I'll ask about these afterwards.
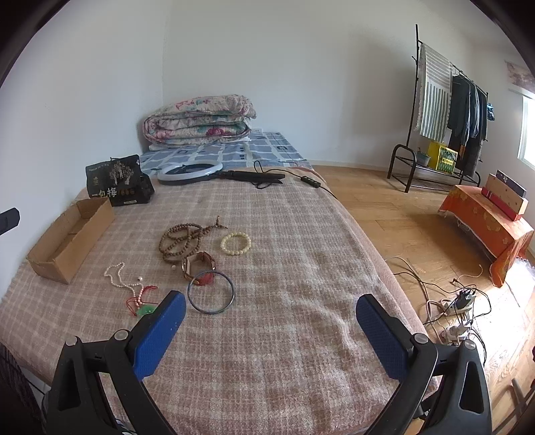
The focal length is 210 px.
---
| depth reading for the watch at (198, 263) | 0.34 m. |
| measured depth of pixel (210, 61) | 1.20 m. |
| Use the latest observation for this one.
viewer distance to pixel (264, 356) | 0.22 m. |
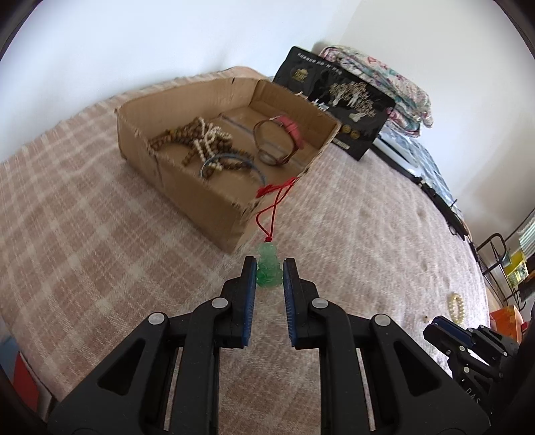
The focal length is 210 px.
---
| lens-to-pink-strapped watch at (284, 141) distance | 0.30 m. |
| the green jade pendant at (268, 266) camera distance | 0.12 m. |
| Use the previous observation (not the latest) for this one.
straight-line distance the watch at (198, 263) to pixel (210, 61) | 1.73 m. |
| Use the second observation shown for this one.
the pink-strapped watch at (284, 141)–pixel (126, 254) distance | 0.26 m. |
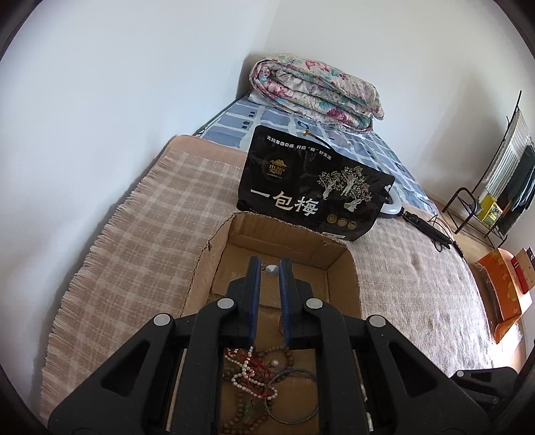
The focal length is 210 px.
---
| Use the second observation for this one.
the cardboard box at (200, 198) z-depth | 0.13 m. |
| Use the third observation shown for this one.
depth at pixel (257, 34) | 0.79 m. |
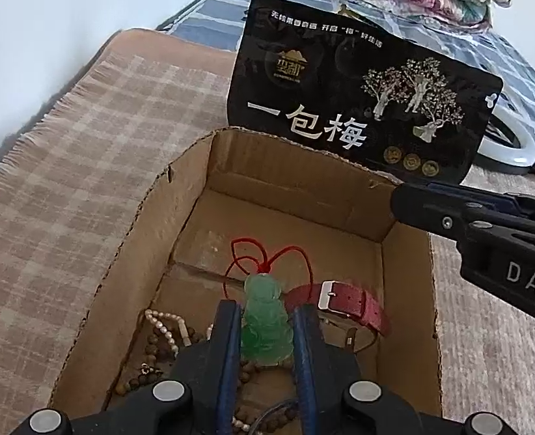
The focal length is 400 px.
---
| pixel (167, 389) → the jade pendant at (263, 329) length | 0.04 m. |
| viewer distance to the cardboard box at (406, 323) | 0.24 m. |
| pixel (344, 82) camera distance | 0.33 m. |
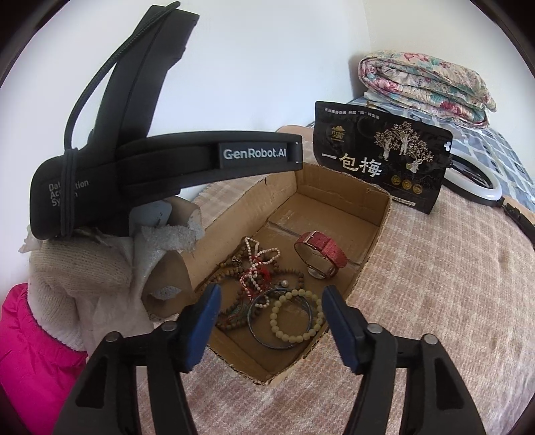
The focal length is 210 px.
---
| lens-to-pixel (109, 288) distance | 0.07 m. |
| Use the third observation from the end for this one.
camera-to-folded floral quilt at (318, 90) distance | 0.90 m. |
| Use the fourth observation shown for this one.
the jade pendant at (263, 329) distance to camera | 0.12 m. |
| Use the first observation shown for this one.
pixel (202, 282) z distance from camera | 0.30 m. |
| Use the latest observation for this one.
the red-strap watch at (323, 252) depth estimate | 0.20 m. |
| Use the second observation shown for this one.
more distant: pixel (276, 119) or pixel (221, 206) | Pixel (276, 119). |
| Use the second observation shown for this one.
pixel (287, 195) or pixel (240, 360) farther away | Pixel (287, 195). |
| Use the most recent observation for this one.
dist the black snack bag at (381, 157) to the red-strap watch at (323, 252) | 0.20 m. |
